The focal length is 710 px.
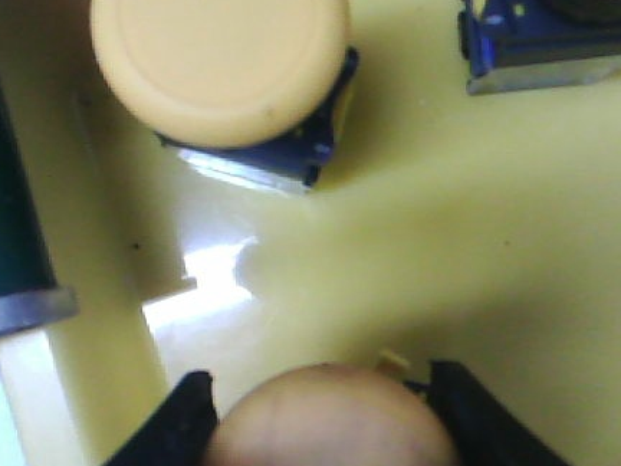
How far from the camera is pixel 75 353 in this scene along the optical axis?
15.2cm

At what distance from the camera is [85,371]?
15.3cm

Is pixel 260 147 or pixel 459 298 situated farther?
pixel 459 298

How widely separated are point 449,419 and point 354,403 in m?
0.016

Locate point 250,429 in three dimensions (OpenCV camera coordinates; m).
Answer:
(-0.008, 0.025, 0.092)

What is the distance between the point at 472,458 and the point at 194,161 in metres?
0.106

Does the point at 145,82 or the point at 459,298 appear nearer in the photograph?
the point at 145,82

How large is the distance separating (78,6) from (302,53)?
0.083m

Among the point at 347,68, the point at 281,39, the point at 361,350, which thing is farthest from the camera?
the point at 361,350

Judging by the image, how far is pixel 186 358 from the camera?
177 mm

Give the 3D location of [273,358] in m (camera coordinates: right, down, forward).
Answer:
(-0.009, 0.031, 0.177)

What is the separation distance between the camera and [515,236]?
17.8cm

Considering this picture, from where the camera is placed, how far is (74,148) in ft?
0.574

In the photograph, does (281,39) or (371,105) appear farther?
(371,105)

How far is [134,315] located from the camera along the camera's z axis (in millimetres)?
176

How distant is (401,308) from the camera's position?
6.98 inches

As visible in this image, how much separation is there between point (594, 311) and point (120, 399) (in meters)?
0.116

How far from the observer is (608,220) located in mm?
178

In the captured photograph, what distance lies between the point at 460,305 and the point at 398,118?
0.164ft

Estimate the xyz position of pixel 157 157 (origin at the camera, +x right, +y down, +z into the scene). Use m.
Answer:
(-0.039, -0.019, 0.181)

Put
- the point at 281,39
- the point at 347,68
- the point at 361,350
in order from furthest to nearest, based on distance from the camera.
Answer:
the point at 361,350 → the point at 347,68 → the point at 281,39

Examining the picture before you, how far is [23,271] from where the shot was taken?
115mm

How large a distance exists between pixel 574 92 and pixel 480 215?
39 millimetres
